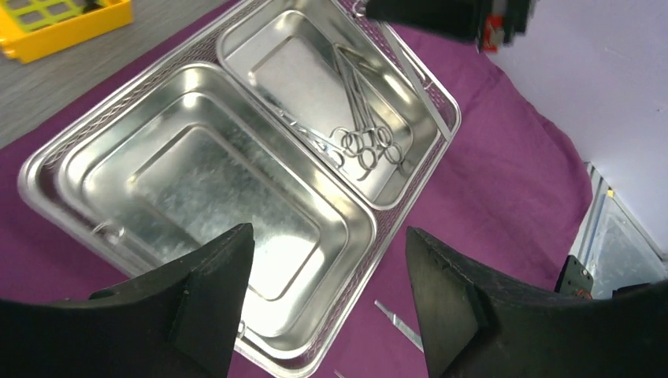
What distance lies between the purple cloth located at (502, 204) and the tips of the gripper (cm)? Spell it out. -> Forty-four centimetres
